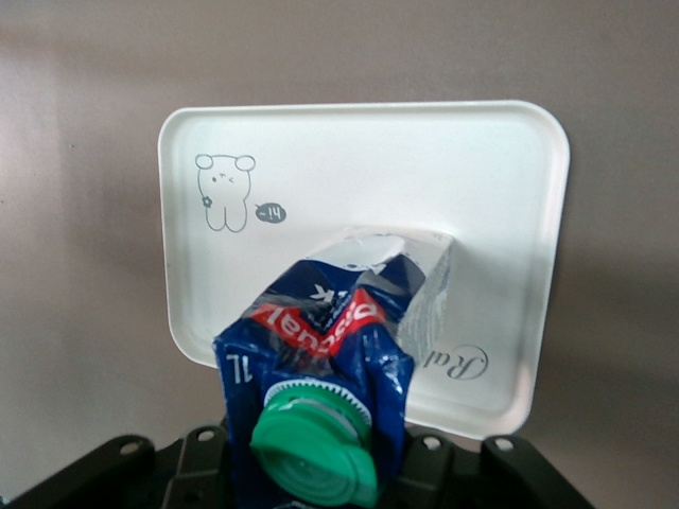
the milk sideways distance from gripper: Right 0.7 cm.
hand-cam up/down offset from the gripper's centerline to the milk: Up 4.0 cm.
